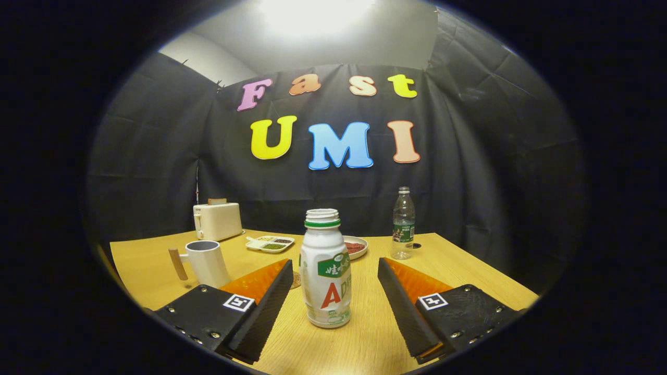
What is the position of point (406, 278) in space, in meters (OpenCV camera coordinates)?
(0.051, 0.071, 0.103)

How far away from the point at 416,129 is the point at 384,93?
1.057ft

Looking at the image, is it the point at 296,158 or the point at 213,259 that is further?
the point at 296,158

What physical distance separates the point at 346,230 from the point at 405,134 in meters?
0.661

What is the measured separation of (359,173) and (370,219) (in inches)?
10.54

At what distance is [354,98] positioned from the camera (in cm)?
84.5

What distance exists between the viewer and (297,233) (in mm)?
872

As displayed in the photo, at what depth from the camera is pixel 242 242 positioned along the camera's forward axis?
57.2cm

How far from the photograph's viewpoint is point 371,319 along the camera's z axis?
0.182 metres

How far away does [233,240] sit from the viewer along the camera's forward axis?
59.5 centimetres

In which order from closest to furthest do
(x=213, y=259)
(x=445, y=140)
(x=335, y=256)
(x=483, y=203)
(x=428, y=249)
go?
1. (x=335, y=256)
2. (x=213, y=259)
3. (x=428, y=249)
4. (x=483, y=203)
5. (x=445, y=140)

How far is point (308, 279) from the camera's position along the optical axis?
0.156m

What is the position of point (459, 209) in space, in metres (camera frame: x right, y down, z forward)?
(0.618, 0.088, 0.704)

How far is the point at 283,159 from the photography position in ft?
2.906

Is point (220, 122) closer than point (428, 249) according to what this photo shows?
No

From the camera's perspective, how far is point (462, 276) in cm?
24.5

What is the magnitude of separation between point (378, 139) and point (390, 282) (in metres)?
0.844

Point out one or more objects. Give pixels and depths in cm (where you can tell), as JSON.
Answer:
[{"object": "clear water bottle", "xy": [403, 224]}, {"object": "plate", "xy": [357, 246], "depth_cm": 49.6}, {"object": "white juice bottle", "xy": [325, 271], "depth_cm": 15.3}, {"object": "white toaster", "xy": [217, 220], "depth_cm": 56.4}, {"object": "wooden table", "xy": [469, 271], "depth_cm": 25.4}, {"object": "small round coaster", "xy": [296, 280]}]
